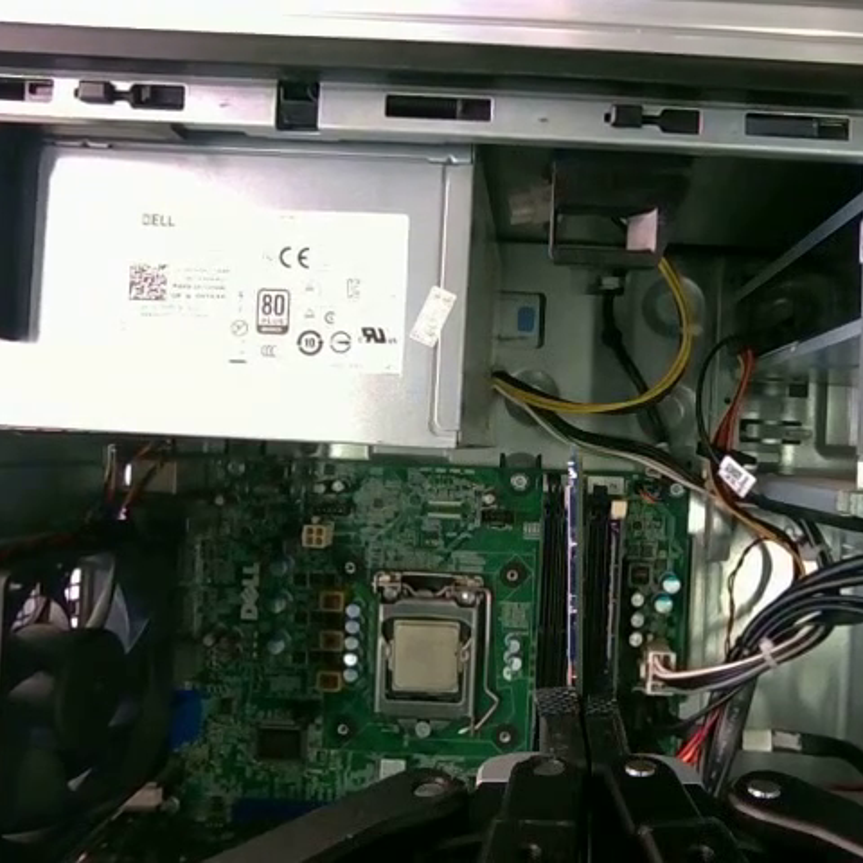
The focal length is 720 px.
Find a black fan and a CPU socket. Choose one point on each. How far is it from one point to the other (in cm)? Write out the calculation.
Black fan: pixel (78, 657), depth ≈ 22.5 cm
CPU socket: pixel (428, 628), depth ≈ 32.3 cm
Offset in the image plane ≈ 9.9 cm
Depth offset = 32.3 − 22.5 = 9.8 cm
Total distance = √(offset in the image plane² + depth offset²) = √(9.9² + 9.8²) = 13.9 cm
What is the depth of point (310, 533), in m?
0.318
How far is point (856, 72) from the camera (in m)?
0.174
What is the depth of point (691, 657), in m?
0.334
